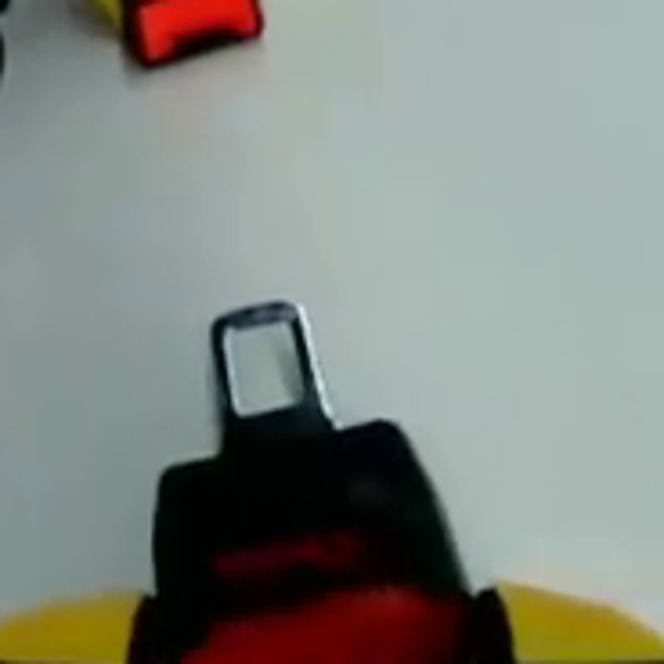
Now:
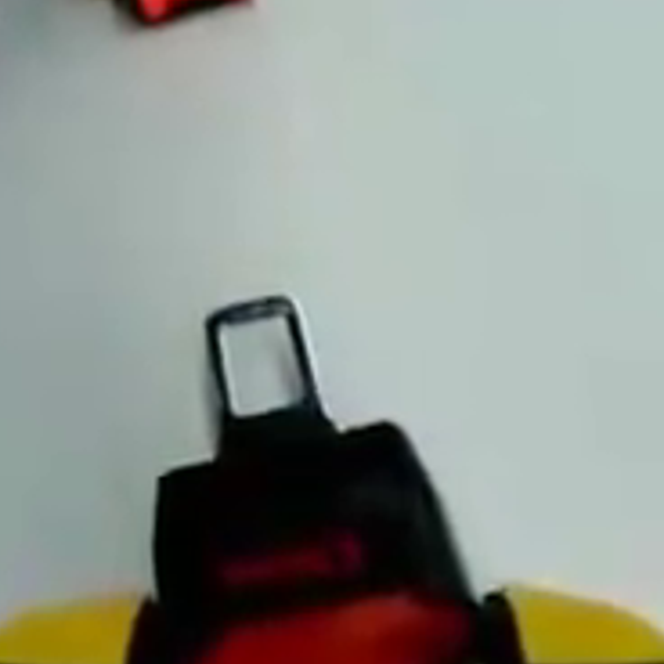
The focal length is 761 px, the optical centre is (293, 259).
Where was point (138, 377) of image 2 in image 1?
[134, 433]
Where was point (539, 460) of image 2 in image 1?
[538, 518]
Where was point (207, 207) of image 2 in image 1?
[207, 256]
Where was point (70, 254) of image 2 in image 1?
[71, 306]
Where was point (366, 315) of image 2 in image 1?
[363, 367]
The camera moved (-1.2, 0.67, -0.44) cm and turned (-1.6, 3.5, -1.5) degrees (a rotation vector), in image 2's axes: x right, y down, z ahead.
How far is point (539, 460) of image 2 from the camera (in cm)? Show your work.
In image 1: (538, 518)
Lens distortion: too large to triangulate
Estimated depth: about 14.3 cm
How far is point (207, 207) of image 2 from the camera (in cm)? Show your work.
In image 1: (207, 256)
Lens distortion: small
Without the rotation = (207, 256) rotated by (1.6, -3.5, 1.5) degrees = (160, 232)
Shift in x = 160 - 207 = -47 px
Pixels from centre = 160 - 293 = -133 px
Depth = (focal length * move right - pixels from centre * move ahead) / shift = (761 * (-1.2) - (-133) * (-0.44)) / (-47) = (-913.2 - 58.52) / (-47) = -971.72 / (-47) = 20.7 cm
